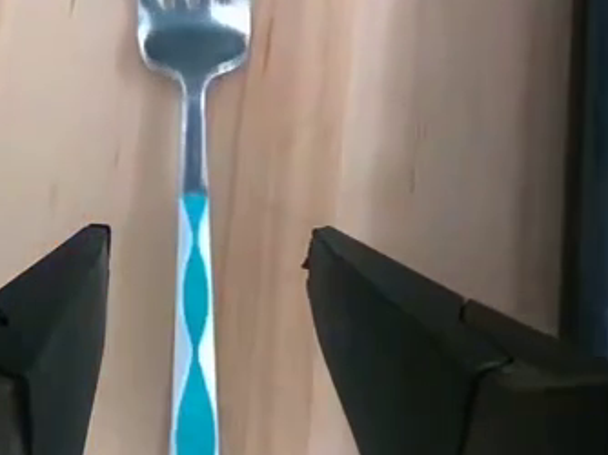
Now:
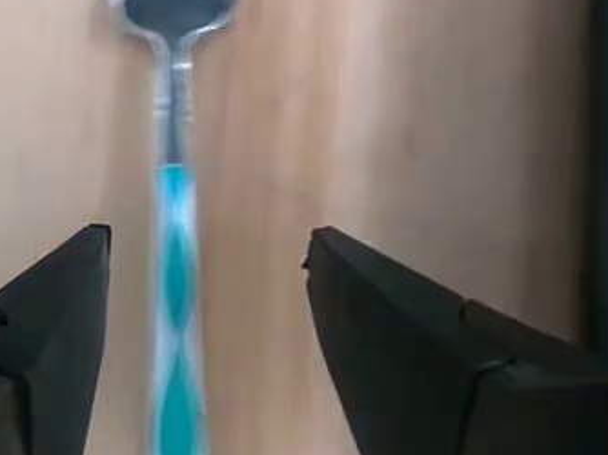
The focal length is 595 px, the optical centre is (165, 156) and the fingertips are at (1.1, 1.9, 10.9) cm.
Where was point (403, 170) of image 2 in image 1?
[404, 200]
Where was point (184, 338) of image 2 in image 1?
[199, 349]
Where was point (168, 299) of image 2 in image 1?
[184, 314]
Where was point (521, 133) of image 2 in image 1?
[513, 164]
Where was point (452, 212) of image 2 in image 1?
[448, 236]
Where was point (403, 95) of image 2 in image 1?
[403, 130]
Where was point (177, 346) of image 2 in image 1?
[192, 356]
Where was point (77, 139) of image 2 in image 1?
[107, 165]
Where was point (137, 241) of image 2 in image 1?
[165, 265]
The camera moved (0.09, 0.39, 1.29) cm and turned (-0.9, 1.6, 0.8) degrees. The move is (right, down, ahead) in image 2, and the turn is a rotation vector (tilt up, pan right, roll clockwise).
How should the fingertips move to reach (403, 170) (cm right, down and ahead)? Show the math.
Same point in image 1: (404, 200)
Lens distortion: small
Without the rotation = (404, 200) rotated by (0.9, -1.6, -0.8) degrees = (385, 187)
Parallax in x = 385 − 403 = -18 px
Pixels from centre = 385 − 165 = 220 px
Depth = (focal length × move right − pixels from centre × move ahead) / parallax = (595 × 0.09 − 220 × 1.29) / (-18) = (53.55 − 283.8) / (-18) = -230.25 / (-18) = 12.8 cm
Right of the camera = (x − centre x) × depth / focal length = (403 − 165) × 12.8 / 595 = 5.1 cm
Down from the camera = (y − centre y) × depth / focal length = (170 − 156) × 12.8 / 595 = 0.3 cm
From the fingertips = (right, down, depth) − fingertips = (5.1, 0.3, 12.8) − (1.1, 1.9, 10.9) = (4.0, -1.6, 1.9) cm
If I closed now, would that point be between the fingertips? no
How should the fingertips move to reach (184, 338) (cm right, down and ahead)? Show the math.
Same point in image 1: (199, 349)
Lens distortion: small
Without the rotation = (199, 349) rotated by (0.9, -1.6, -0.8) degrees = (185, 338)
Parallax in x = 185 − 184 = 1 px, too small to triangulate
Depth by eye ≈ 11.1 cm
Right of the camera = (x − centre x) × depth / focal length = (184 − 165) × 11.1 / 595 = 0.4 cm
Down from the camera = (y − centre y) × depth / focal length = (338 − 156) × 11.1 / 595 = 3.4 cm
From the fingertips = (right, down, depth) − fingertips = (0.4, 3.4, 11.1) − (1.1, 1.9, 10.9) = (-0.7, 1.5, 0.2) cm
If I closed now, would that point be between the fingertips? maybe
